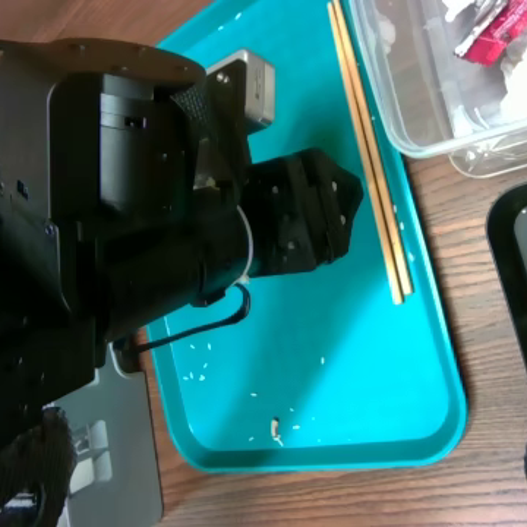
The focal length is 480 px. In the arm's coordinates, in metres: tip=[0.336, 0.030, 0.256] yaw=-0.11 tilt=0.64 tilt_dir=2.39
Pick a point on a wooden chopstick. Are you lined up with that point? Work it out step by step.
Wooden chopstick: at (391, 221)
Going straight down, the gripper lands at: (500, 293)
Gap right in the image: about -0.076 m
Gap up in the image: about 0.049 m
Image right, in the arm's axes = (cos(yaw), sin(yaw)) = (cos(-0.11), sin(-0.11)) = (0.994, -0.110)
Image up, in the arm's axes = (-sin(yaw), cos(yaw)) = (0.110, 0.994)
Move = gap right * image right + gap up * image up = -0.076 * (0.994, -0.110) + 0.049 * (0.110, 0.994) = (-0.070, 0.057) m
Target = tip + move = (0.336, 0.030) + (-0.070, 0.057) = (0.266, 0.087) m
Length of the move = sqrt((-0.070)^2 + 0.057^2) = 0.090 m
Lined up (within 0.02 m)? 0.090 >= 0.02, so no
